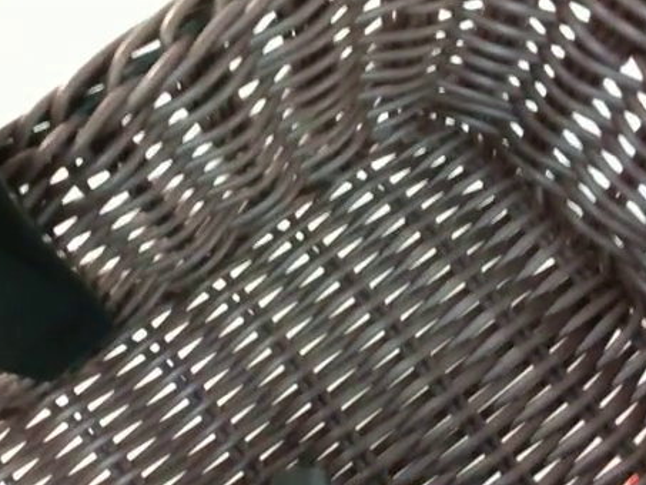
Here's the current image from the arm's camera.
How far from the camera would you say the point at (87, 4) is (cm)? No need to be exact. Measured from the camera, the point at (87, 4) is 38 cm away.
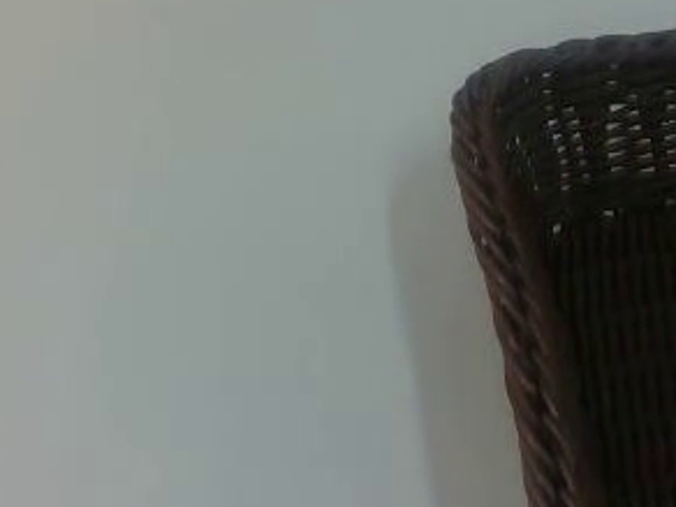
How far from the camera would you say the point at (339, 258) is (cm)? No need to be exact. Measured from the camera, the point at (339, 258) is 54 cm away.
